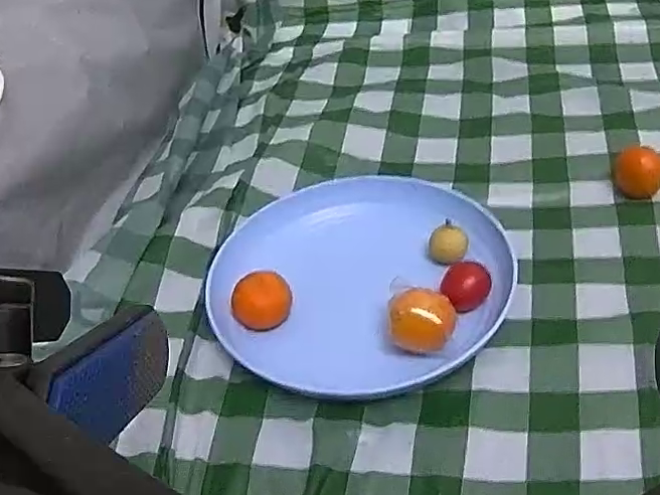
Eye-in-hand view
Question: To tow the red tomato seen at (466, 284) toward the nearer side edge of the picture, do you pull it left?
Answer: no

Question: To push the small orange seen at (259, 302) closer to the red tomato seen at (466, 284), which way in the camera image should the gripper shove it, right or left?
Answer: right

